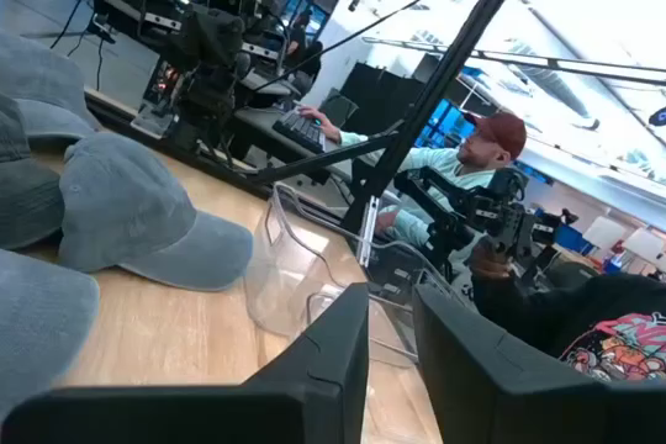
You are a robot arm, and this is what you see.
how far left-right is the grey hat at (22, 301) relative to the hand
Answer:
20.4 centimeters left
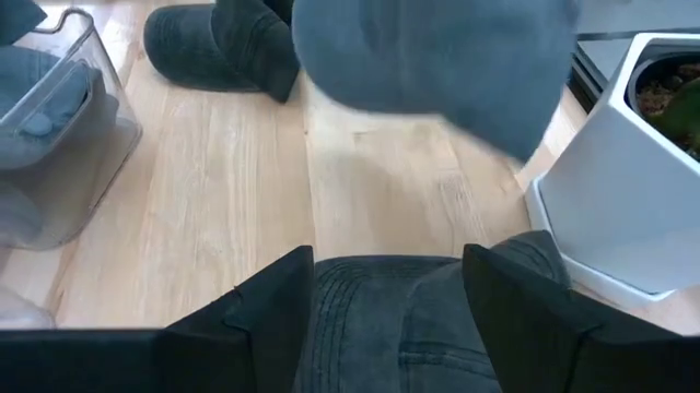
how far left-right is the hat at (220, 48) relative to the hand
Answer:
14.7 centimeters left
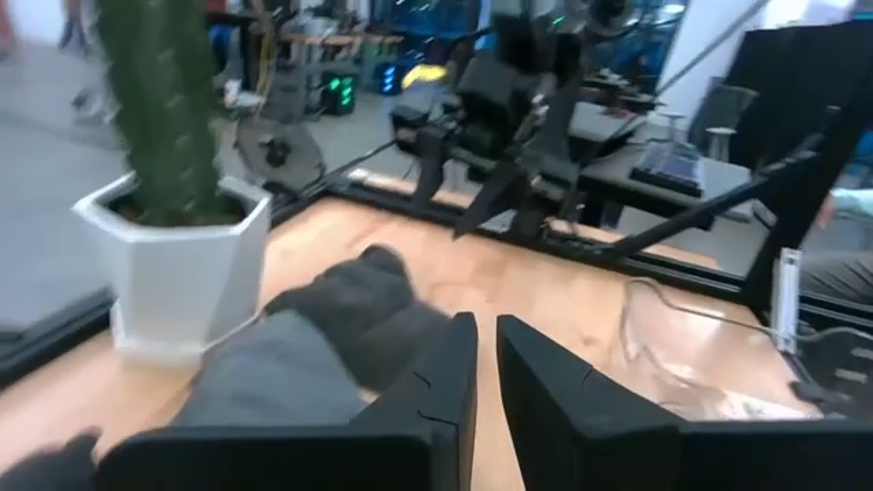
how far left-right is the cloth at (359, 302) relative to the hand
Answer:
9.2 centimeters left
